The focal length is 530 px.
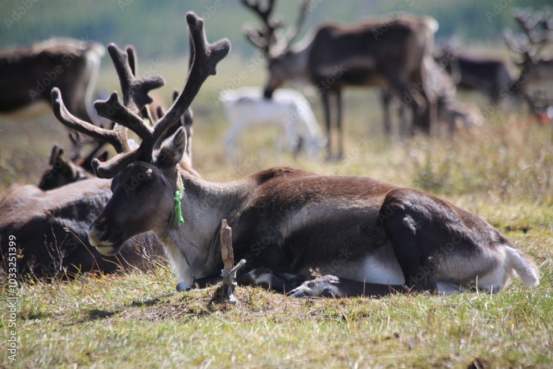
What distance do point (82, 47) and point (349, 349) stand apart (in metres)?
9.91

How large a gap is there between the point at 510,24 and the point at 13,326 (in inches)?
2947

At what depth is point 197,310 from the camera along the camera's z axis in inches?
148

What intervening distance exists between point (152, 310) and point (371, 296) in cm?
160

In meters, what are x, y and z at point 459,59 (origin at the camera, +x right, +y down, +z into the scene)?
(7.55, -5.16, 21.91)

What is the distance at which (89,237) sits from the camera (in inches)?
160

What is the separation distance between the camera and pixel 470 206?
20.1ft

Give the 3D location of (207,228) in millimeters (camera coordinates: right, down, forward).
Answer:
(-611, 392, 4707)

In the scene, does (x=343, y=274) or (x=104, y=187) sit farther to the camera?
(x=104, y=187)

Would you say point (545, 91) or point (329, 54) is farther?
point (545, 91)

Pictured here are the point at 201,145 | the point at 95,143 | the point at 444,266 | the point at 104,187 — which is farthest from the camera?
the point at 201,145

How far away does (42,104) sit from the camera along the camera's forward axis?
11203mm

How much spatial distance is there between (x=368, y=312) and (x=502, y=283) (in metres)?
1.27

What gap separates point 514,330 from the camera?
3.24 metres

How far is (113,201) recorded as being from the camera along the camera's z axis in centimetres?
417

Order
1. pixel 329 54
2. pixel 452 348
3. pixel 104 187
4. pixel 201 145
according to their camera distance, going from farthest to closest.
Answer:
pixel 201 145
pixel 329 54
pixel 104 187
pixel 452 348

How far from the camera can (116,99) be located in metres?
4.21

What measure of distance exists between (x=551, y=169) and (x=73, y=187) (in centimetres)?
589

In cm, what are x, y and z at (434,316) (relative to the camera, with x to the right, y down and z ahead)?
(102, 85, 343)

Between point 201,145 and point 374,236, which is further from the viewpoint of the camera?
point 201,145

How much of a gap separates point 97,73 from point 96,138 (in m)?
7.93

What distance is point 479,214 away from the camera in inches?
223

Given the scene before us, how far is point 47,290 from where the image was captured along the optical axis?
14.4 feet
